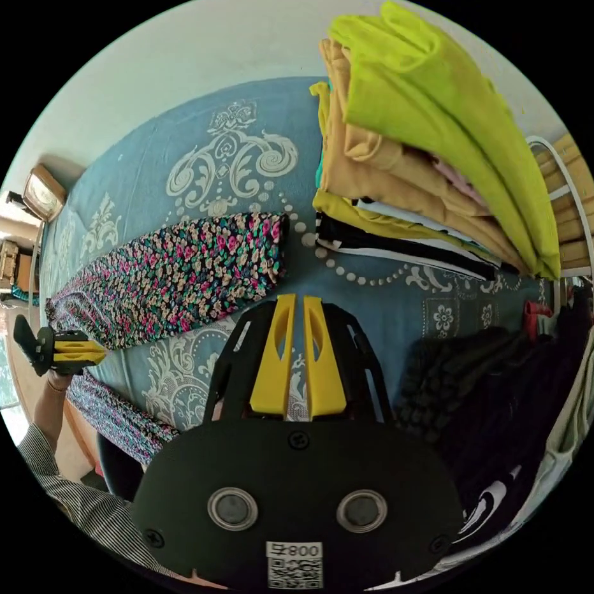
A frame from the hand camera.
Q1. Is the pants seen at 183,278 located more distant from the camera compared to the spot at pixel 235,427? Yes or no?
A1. Yes.

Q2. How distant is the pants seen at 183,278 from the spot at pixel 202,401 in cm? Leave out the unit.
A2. 21.3

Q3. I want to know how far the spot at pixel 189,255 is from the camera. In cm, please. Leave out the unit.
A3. 25.8

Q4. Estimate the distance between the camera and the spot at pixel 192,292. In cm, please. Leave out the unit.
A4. 25.5

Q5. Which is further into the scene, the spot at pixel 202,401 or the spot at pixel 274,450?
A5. spot at pixel 202,401

